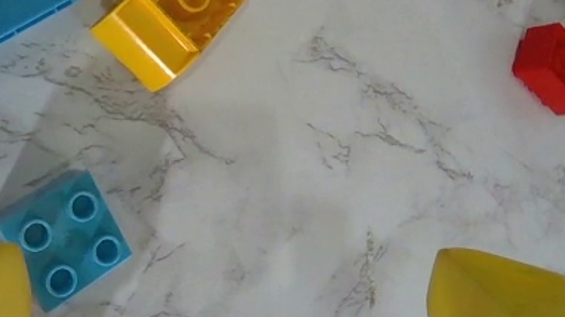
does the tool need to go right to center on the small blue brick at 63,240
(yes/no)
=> no
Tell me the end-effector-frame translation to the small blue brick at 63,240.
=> left 0.051 m, down 0.053 m and forward 0.063 m
